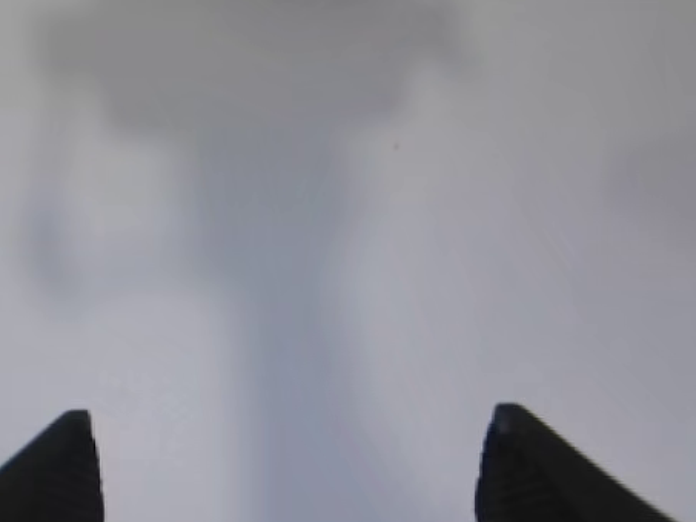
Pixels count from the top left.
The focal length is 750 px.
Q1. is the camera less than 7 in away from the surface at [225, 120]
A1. no

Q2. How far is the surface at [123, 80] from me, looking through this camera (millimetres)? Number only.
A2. 301

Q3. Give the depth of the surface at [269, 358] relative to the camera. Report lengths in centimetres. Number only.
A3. 32.4

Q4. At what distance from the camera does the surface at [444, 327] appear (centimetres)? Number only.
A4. 33.9

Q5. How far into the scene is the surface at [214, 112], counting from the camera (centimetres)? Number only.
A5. 31.0

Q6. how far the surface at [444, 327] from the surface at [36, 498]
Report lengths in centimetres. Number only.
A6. 26.3

